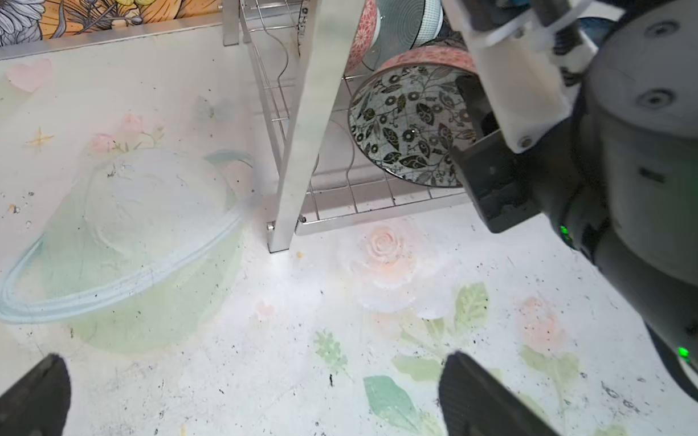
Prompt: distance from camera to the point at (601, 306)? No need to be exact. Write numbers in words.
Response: Four hundred forty-nine millimetres

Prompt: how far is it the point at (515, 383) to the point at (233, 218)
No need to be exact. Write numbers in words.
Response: Two hundred eighty-seven millimetres

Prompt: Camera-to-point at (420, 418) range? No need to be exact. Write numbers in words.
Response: Three hundred sixty-eight millimetres

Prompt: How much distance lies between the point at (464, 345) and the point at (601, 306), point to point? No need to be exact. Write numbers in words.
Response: One hundred forty-six millimetres

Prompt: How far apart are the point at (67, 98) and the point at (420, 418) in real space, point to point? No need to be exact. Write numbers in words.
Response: Four hundred seventy-three millimetres

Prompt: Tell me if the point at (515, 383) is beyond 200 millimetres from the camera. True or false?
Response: True

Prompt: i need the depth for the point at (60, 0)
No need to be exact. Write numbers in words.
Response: Three hundred eighty-two millimetres

